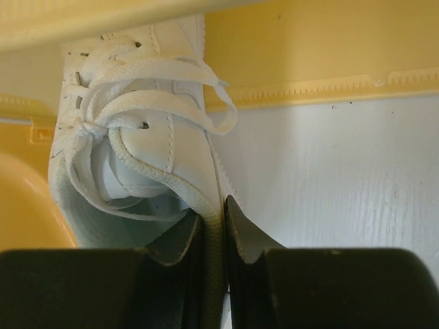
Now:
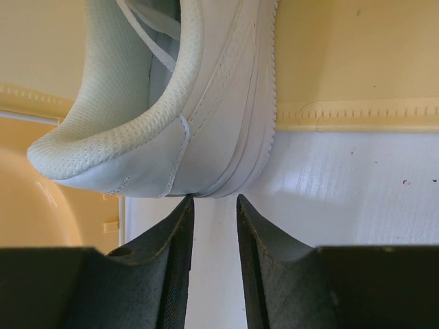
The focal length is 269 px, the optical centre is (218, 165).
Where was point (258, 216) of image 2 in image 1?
on the gripper
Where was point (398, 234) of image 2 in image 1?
[335, 141]
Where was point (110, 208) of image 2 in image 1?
hidden
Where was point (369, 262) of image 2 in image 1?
on the gripper
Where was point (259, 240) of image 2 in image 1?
on the gripper
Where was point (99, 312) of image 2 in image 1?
on the gripper
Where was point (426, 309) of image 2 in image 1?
on the gripper
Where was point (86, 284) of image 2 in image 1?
on the gripper
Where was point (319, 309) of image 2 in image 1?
on the gripper
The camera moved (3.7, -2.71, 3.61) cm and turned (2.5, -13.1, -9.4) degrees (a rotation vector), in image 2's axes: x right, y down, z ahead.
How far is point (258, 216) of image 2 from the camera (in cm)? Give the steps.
Match in image 1: it moves with the camera, so can't triangulate
Estimated depth ≈ 11.2 cm
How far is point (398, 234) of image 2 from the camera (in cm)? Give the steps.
Match in image 1: (335, 141)
Lens distortion: small
Corrected for the turn = (335, 141) rotated by (-2.5, 13.1, 9.4) degrees = (419, 178)
Parallax in y = 178 - 234 = -56 px
Pixels from centre = 178 - 165 = 13 px
Depth = (focal length * move down - pixels from centre * move ahead) / parallax = (269 * (-2.71) - 13 * 3.61) / (-56) = (-728.99 - 46.93) / (-56) = -775.92 / (-56) = 13.9 cm
